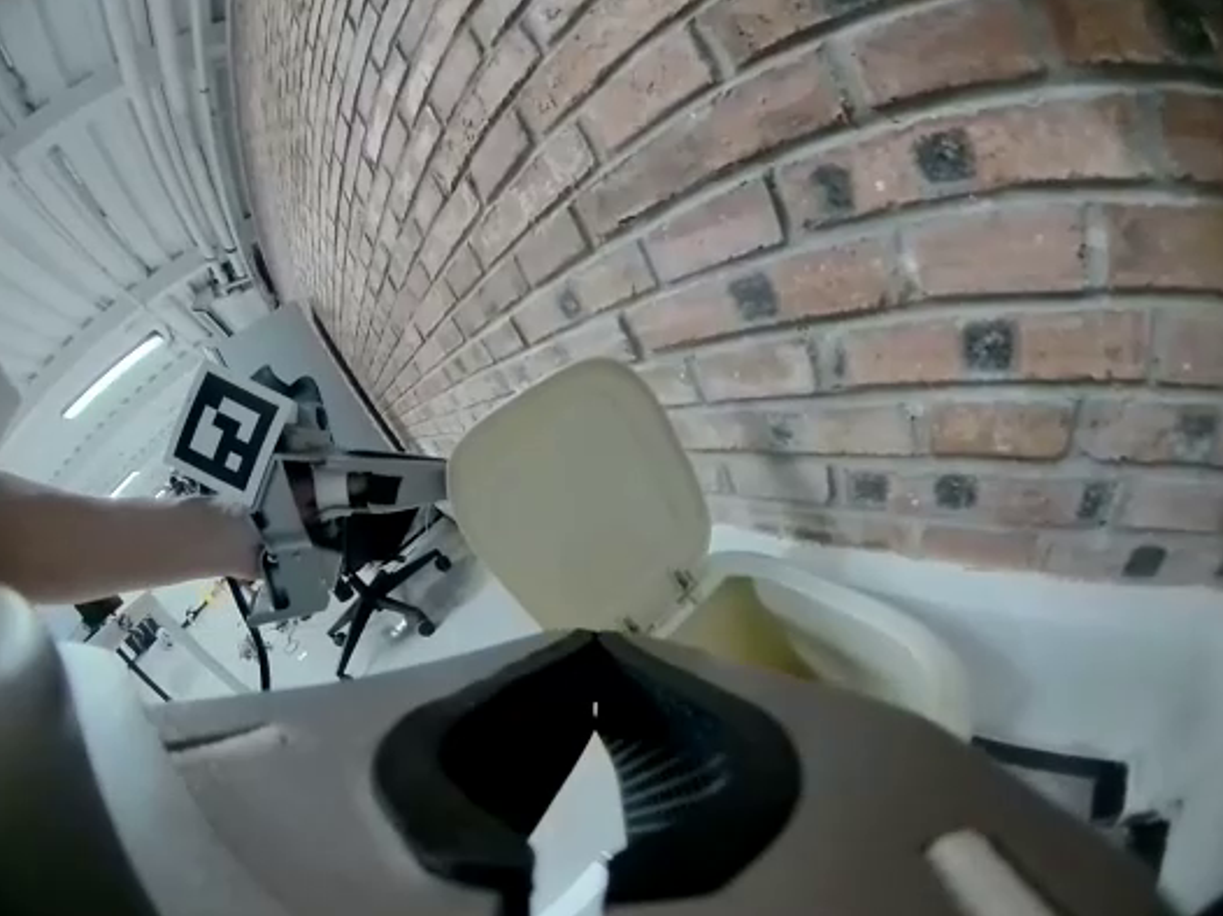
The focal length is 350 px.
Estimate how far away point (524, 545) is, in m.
0.252
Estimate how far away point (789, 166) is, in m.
0.169
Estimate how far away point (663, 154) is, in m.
0.213
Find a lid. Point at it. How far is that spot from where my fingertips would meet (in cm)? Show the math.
Where the fingertips would meet: pixel (578, 623), depth ~ 10.7 cm
Lid: pixel (577, 496), depth ~ 26.9 cm
Forward = object depth - fingertip depth = 26.9 - 10.7 = 16.2 cm
Right of the fingertips ~ -1.0 cm
Down from the fingertips ~ -2.4 cm
Total distance = sqrt(forward**2 + right**2 + down**2) = sqrt(16.2**2 + (-1.0)**2 + (-2.4)**2) = 16.4 cm
